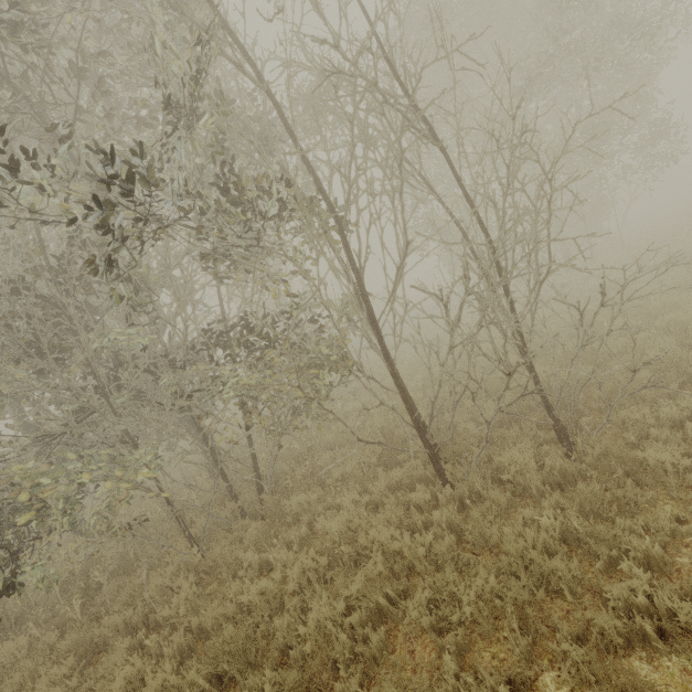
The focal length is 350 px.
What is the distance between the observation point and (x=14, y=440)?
593 centimetres

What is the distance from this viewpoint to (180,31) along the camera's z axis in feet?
21.5

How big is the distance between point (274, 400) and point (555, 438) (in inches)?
199

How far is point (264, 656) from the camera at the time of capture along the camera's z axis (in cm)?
421

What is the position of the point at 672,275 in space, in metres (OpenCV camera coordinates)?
(10.08, -2.18, 10.90)

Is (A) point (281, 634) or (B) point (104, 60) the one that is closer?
(A) point (281, 634)

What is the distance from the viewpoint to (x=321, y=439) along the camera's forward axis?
31.4 ft

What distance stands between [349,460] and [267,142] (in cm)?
718

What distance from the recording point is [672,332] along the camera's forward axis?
800cm

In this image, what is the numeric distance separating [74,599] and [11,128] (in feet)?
25.0

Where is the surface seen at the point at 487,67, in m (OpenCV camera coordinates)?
(7.02, -13.85, 17.59)

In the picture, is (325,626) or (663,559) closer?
(663,559)

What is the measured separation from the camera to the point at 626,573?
3.31 metres

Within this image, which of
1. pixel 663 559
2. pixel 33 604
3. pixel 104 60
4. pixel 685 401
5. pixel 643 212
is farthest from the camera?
pixel 643 212

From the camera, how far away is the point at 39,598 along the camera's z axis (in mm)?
7038

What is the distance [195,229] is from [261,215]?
965 mm

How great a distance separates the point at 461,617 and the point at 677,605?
1.70m

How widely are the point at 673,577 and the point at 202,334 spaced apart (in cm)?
707

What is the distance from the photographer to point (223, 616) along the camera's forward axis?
4801 mm

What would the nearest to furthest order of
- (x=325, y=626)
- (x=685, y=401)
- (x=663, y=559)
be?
1. (x=663, y=559)
2. (x=325, y=626)
3. (x=685, y=401)

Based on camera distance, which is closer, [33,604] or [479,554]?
[479,554]

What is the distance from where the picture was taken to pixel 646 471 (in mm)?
4581

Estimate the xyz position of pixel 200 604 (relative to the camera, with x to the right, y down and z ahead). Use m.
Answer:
(-2.14, 3.78, 5.16)
